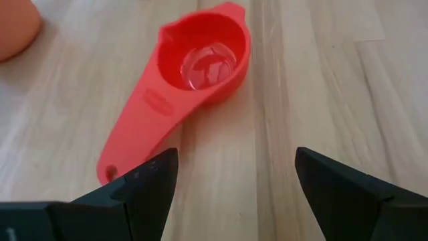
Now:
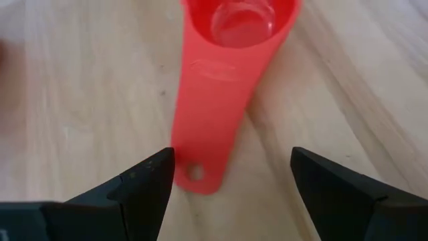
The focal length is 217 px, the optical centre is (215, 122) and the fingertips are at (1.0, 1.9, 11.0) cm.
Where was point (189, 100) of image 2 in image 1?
[127, 119]
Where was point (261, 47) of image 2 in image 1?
[194, 93]
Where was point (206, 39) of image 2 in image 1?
[162, 75]
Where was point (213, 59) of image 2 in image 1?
[158, 92]
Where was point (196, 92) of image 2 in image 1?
[134, 114]
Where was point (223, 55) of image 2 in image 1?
[166, 92]
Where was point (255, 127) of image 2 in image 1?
[181, 158]
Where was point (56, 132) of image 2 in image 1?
[42, 107]
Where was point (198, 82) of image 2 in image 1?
[140, 107]
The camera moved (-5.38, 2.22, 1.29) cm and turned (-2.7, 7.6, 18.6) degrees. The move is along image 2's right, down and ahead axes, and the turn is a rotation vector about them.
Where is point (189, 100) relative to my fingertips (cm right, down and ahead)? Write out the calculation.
Same point in image 1: (127, 119)
Lens distortion: small
Corrected for the turn = (127, 119) rotated by (2.7, -7.6, -18.6) degrees = (94, 143)
Parallax in x = 94 − 189 = -95 px
Pixels from centre = 94 − 215 = -121 px
Depth = (focal length × move right − pixels from centre × move ahead) ÷ parallax = (217 × (-5.38) − (-121) × 1.29) ÷ (-95) = (-1167.46 − (-156.09)) ÷ (-95) = -1011.37 ÷ (-95) = 10.6 cm
Right of the camera = (x − centre x) × depth ÷ focal length = (189 − 215) × 10.6 ÷ 217 = -1.3 cm
Down from the camera = (y − centre y) × depth ÷ focal length = (100 − 122) × 10.6 ÷ 217 = -1.1 cm
Offset = (right, down, depth) − fingertips = (-1.3, -1.1, 10.6) − (1.0, 1.9, 11.0) = (-2.3, -3.0, -0.4) cm
Between the fingers? no
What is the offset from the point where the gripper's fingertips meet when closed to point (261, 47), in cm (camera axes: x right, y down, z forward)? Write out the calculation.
Same point in image 1: (194, 93)
Lens distortion: small
Corrected for the turn = (194, 93) rotated by (2.7, -7.6, -18.6) degrees = (154, 95)
Parallax in x = 154 − 261 = -107 px
Pixels from centre = 154 − 215 = -61 px
Depth = (focal length × move right − pixels from centre × move ahead) ÷ parallax = (217 × (-5.38) − (-61) × 1.29) ÷ (-107) = (-1167.46 − (-78.69)) ÷ (-107) = -1088.77 ÷ (-107) = 10.2 cm
Right of the camera = (x − centre x) × depth ÷ focal length = (261 − 215) × 10.2 ÷ 217 = 2.2 cm
Down from the camera = (y − centre y) × depth ÷ focal length = (47 − 122) × 10.2 ÷ 217 = -3.5 cm
Offset = (right, down, depth) − fingertips = (2.2, -3.5, 10.2) − (1.0, 1.9, 11.0) = (1.2, -5.4, -0.8) cm
Between the fingers? no
